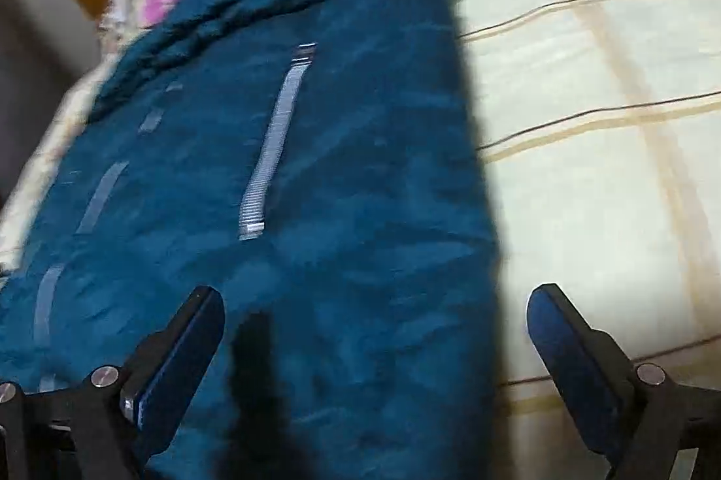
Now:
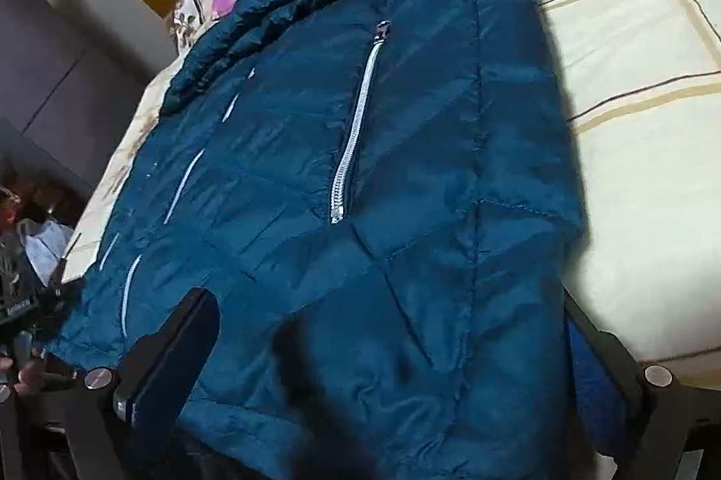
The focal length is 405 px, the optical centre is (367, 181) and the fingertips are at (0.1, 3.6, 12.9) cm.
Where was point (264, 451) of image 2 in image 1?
[187, 464]
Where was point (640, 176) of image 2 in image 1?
[551, 203]
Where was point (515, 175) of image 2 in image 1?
[427, 199]
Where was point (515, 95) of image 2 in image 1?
[428, 122]
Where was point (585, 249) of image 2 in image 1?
[497, 272]
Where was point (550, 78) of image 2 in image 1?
[460, 107]
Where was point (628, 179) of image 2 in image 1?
[539, 205]
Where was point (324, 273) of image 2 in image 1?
[237, 287]
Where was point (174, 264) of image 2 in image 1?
[93, 274]
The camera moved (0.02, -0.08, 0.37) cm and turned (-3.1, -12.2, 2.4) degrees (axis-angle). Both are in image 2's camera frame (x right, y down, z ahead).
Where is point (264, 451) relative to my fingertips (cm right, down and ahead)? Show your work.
Same point in image 1: (187, 464)
Lens distortion: too large to triangulate
Depth ≈ 11.0 cm
Right of the camera ≈ -3.4 cm
Down from the camera ≈ 9.0 cm
From the fingertips = (right, down, depth) - fingertips = (-3.4, 9.0, 11.0) - (0.1, 3.6, 12.9) = (-3.5, 5.4, -1.9) cm
Between the fingers? no
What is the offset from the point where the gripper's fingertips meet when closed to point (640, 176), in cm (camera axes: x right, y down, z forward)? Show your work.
Same point in image 1: (551, 203)
Lens distortion: too large to triangulate
Depth ≈ 11.0 cm
Right of the camera ≈ 8.9 cm
Down from the camera ≈ -0.2 cm
From the fingertips = (right, down, depth) - fingertips = (8.9, -0.2, 11.0) - (0.1, 3.6, 12.9) = (8.8, -3.8, -1.9) cm
Between the fingers? no
